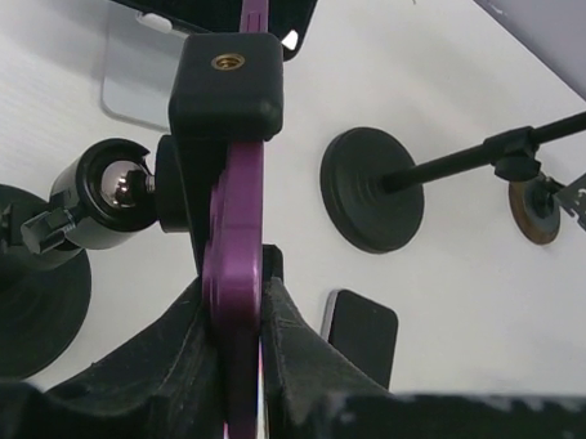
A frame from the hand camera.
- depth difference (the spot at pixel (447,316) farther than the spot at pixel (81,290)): 203 mm
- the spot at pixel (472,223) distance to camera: 578 mm
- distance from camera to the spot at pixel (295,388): 75 mm
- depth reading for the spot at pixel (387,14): 571 mm
